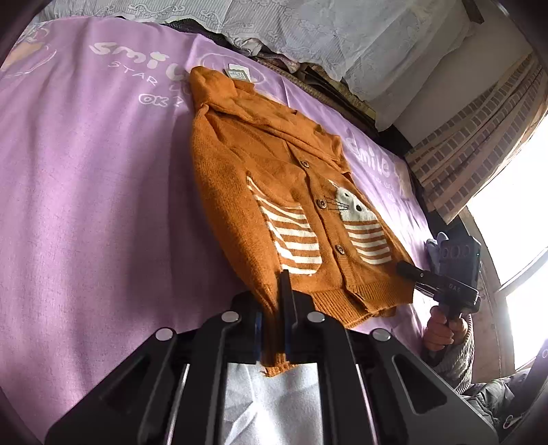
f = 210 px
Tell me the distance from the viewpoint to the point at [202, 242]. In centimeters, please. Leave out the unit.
14.2
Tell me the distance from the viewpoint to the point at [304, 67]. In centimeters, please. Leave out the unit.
60.2
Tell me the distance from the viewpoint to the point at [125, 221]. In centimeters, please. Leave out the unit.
11.6
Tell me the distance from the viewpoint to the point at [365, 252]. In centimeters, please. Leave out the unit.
24.5
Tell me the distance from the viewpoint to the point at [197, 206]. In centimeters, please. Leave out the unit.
15.4
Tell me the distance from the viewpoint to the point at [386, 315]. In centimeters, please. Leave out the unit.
22.0
